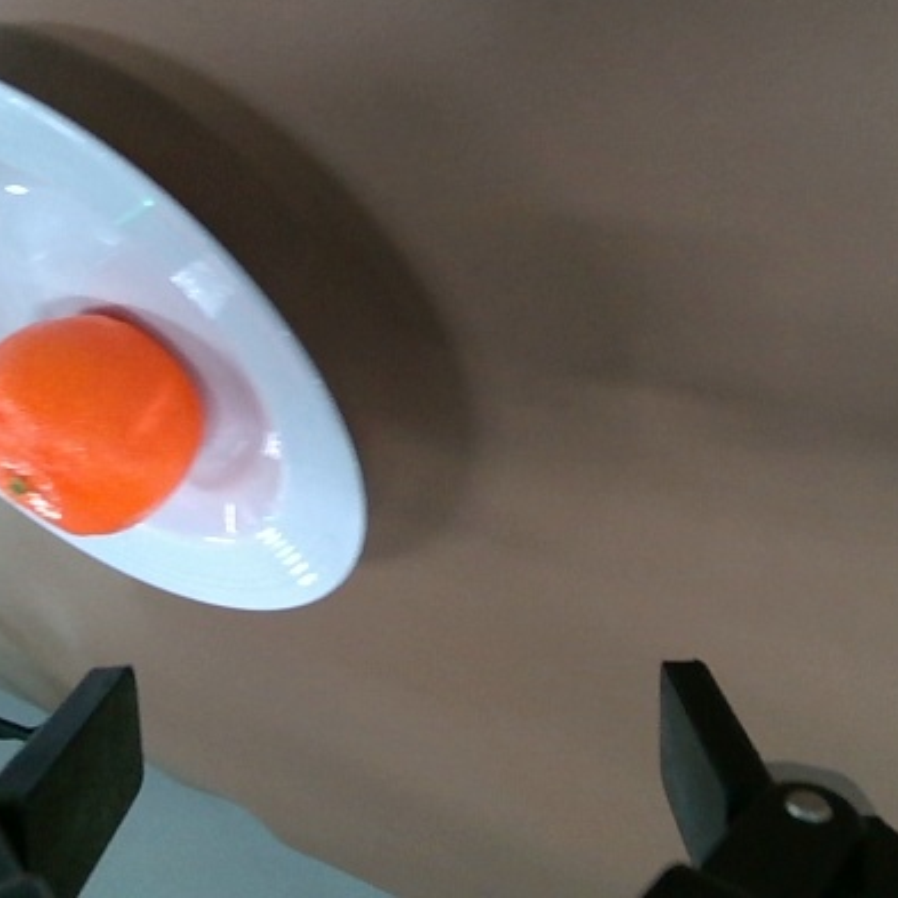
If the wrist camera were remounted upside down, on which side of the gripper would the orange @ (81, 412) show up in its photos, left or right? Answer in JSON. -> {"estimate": "right"}
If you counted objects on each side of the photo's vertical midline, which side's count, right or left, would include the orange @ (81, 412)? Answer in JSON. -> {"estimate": "left"}
